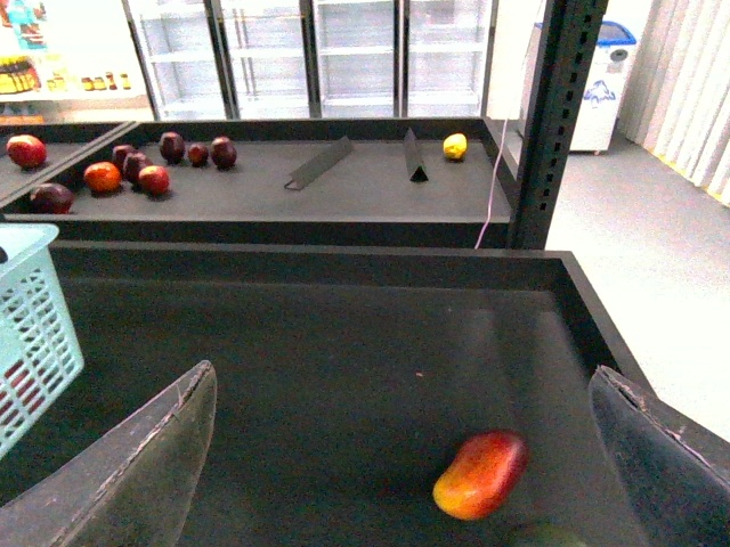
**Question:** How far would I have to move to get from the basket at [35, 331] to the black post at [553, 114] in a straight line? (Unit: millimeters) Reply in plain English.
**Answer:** In the real scene, the basket at [35, 331] and the black post at [553, 114] are separated by 743 mm, point to point.

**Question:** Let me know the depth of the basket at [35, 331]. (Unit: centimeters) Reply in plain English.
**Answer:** The camera is separated from the basket at [35, 331] by 52.7 cm.

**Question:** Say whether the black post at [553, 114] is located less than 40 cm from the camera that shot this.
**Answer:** no

